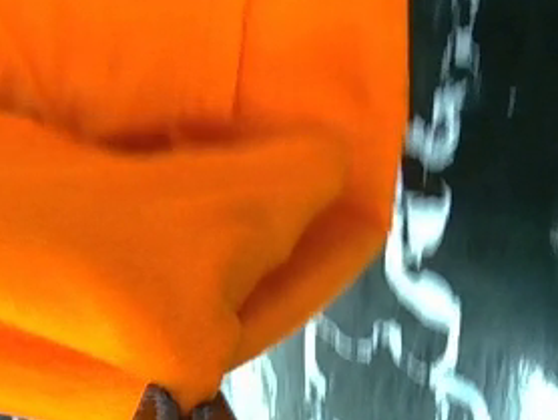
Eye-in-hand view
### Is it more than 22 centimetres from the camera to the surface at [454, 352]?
Yep

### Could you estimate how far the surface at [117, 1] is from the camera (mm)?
Approximately 295 millimetres

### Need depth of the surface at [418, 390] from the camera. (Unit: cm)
Approximately 29.0 centimetres

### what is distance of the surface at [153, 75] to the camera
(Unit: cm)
Approximately 29.6 centimetres

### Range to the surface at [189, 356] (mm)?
Approximately 150 millimetres

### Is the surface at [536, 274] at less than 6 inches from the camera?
Nope

